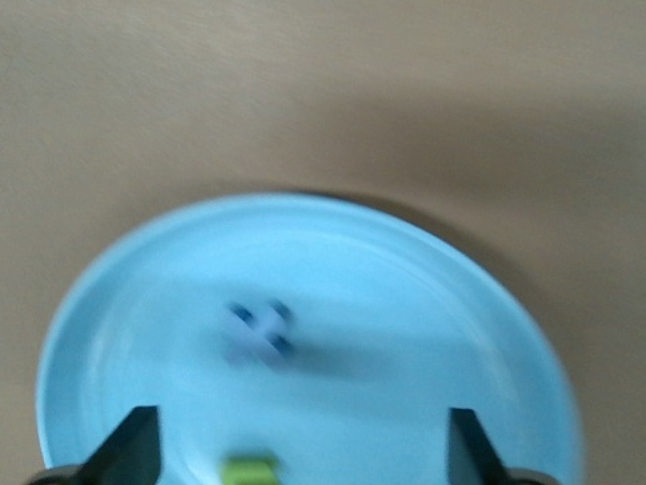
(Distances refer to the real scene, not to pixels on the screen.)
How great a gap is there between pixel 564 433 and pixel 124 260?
0.532ft

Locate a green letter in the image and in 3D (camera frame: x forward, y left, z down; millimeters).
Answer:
[252,481], at (212, 29, 98)

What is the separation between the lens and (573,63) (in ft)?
0.541

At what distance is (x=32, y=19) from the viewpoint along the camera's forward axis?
0.183 metres

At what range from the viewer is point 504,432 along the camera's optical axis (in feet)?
0.627

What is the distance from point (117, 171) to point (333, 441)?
136 millimetres

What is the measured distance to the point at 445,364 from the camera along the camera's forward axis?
0.193 metres

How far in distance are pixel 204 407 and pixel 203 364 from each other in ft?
0.065

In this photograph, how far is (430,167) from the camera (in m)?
0.179

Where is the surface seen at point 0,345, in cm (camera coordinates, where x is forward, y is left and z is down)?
(22.3, 13.8, 4.4)

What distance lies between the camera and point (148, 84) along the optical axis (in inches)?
7.26

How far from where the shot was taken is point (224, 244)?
0.615 ft

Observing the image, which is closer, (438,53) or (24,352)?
(438,53)

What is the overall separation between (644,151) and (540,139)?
0.035 meters

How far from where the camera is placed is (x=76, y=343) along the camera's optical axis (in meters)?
0.196

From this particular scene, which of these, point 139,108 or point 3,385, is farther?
point 3,385

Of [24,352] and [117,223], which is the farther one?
[24,352]

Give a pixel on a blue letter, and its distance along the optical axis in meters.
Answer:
[260,331], 0.199 meters

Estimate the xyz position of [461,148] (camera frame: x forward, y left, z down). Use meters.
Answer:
(0.177, -0.048, -0.032)
